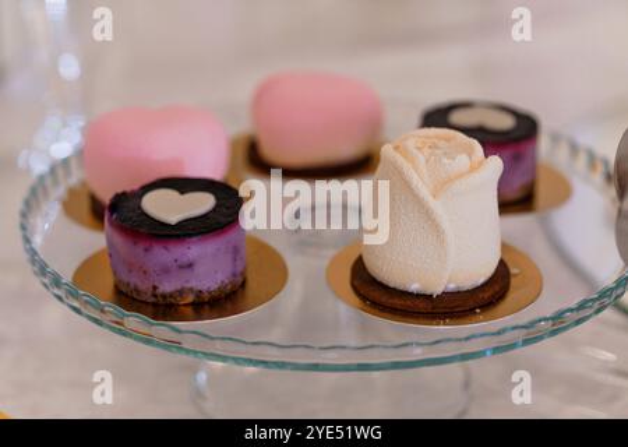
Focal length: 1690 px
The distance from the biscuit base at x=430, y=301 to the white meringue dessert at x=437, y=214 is 4.0cm.
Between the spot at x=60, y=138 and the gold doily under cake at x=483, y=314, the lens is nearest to the gold doily under cake at x=483, y=314.
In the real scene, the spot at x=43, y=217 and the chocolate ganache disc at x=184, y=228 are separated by 11.3cm, point to point.
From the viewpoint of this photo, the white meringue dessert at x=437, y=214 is 70.0cm away.
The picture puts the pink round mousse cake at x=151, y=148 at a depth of 79.0cm.
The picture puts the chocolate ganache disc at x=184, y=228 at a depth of 71.7cm.
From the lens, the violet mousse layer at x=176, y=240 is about 71.0cm away.
